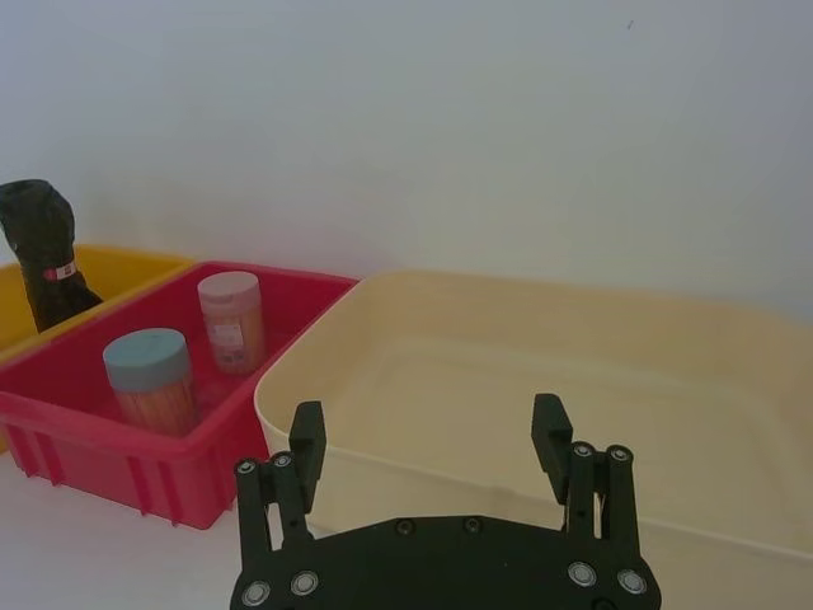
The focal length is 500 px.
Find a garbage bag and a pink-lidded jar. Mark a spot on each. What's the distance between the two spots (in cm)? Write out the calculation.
Garbage bag: at (34, 215), depth ≈ 39.9 cm
Pink-lidded jar: at (230, 295), depth ≈ 40.9 cm
Offset across the image ≈ 16.9 cm
Depth offset = 40.9 − 39.9 = 1.0 cm
Total distance = √(offset across the image² + depth offset²) = √(16.9² + 1.0²) = 16.9 cm
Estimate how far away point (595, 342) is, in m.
0.440
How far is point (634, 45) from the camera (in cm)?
33.8
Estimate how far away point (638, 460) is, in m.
0.349
